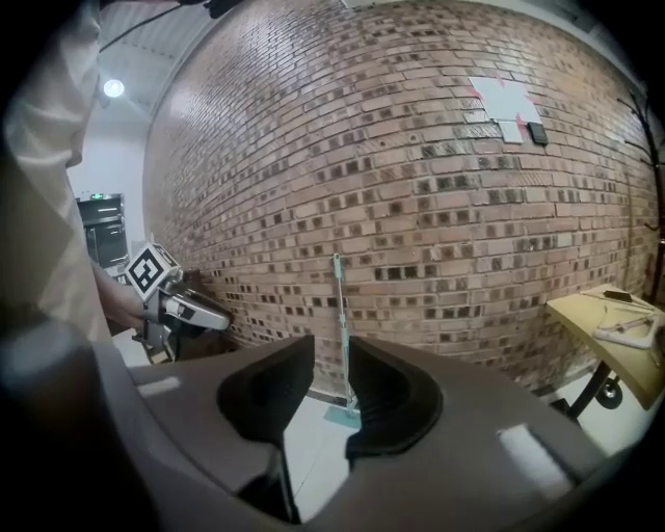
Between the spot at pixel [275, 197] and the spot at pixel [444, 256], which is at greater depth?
the spot at pixel [275, 197]

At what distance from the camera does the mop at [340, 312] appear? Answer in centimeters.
about 68.3cm

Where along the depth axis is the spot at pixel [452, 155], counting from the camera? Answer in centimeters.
about 40.4cm

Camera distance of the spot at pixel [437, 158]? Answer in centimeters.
about 42.7cm

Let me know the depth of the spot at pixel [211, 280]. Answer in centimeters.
about 112.5cm

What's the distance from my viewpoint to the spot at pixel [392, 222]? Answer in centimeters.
about 54.1cm

